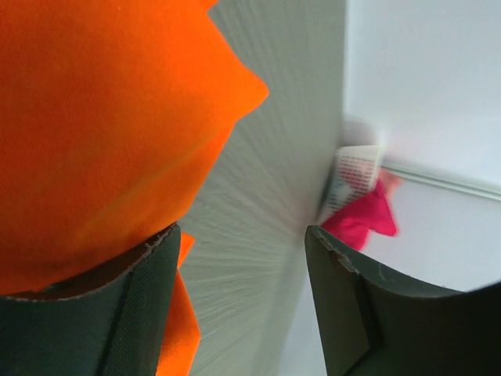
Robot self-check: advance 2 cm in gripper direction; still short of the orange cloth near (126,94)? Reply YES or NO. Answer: NO
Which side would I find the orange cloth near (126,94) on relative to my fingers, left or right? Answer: left
